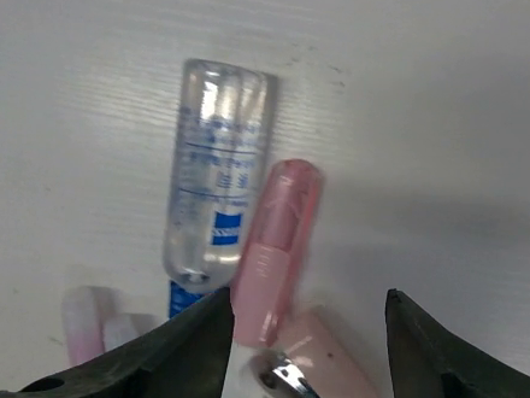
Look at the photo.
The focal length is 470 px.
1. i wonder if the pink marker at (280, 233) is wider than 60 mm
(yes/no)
no
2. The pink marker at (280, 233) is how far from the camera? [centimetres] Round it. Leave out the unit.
20
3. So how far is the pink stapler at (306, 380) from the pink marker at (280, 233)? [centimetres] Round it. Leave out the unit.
6
